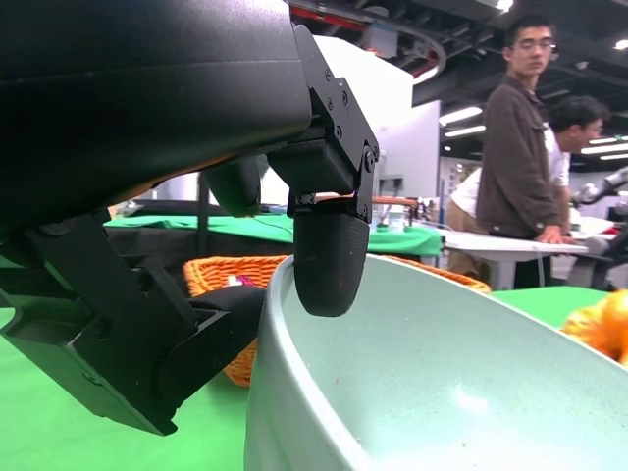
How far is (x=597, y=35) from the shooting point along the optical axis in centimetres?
400.1

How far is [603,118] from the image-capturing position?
5.418 feet

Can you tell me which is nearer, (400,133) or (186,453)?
(186,453)

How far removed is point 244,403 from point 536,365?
213 millimetres

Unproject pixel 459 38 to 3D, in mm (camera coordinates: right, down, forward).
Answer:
(1569, -2224, 4294)

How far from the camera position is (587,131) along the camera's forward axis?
168.9cm

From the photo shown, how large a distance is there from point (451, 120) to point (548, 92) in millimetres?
1247

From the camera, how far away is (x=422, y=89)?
536.3 cm

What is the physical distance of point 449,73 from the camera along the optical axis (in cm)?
502.8

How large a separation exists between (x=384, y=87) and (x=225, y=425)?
2.286 metres

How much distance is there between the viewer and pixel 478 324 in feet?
0.595

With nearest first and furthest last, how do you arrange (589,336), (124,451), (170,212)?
(124,451), (589,336), (170,212)

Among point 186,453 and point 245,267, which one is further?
point 245,267

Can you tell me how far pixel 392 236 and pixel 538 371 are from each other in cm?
88.8

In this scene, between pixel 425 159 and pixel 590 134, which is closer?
pixel 425 159

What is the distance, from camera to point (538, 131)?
59.09 inches

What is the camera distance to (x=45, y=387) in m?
0.302

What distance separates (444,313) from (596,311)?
247mm

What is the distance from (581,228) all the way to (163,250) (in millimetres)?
2684

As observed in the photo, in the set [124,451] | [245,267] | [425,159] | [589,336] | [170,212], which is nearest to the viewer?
[124,451]

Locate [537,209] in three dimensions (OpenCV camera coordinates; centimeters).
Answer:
(83.8, -10.3, 147.5)

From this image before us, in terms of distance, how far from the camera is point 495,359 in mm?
176

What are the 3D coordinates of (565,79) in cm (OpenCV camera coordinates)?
(307.7, -195.9, 476.4)
